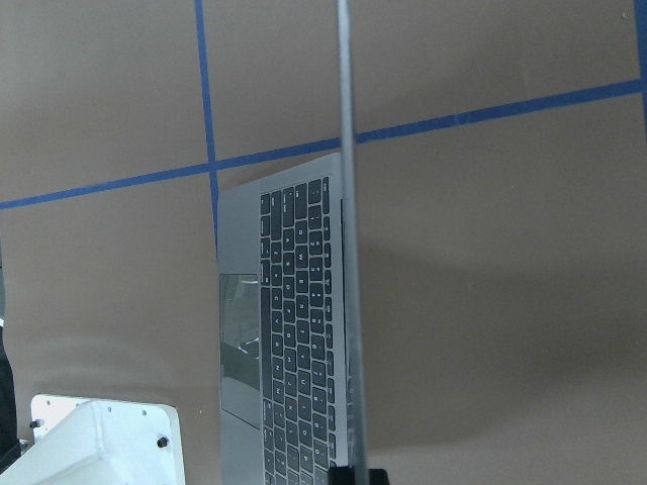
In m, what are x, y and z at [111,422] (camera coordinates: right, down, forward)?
(-0.264, 0.223, 0.584)

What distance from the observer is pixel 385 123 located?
1.398 ft

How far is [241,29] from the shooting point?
1.610ft

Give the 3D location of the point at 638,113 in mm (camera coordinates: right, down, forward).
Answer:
(230, -95, 340)

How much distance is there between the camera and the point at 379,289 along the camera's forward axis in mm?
433

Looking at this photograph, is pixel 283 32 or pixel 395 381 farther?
pixel 283 32

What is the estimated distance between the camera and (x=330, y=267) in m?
0.34

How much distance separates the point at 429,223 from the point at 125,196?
0.38m

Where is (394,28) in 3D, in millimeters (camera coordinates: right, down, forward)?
(64, -193, 419)

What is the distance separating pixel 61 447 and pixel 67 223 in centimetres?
28.1

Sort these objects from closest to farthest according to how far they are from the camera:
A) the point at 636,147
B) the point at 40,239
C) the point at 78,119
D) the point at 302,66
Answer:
the point at 636,147 < the point at 302,66 < the point at 78,119 < the point at 40,239

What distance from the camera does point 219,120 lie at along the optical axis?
1.668 ft

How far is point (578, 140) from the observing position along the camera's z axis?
358mm

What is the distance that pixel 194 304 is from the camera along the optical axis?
53.4 centimetres

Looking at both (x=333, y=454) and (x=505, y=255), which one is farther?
(x=505, y=255)

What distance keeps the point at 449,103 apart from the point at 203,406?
413mm

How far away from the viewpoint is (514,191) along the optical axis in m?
0.38

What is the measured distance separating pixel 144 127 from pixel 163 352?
0.27m

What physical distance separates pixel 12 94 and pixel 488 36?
0.64 meters

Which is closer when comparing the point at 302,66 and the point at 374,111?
the point at 374,111

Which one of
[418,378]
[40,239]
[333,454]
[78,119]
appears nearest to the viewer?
[333,454]

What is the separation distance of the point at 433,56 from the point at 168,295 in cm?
38.4

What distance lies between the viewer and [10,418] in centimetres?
70.4
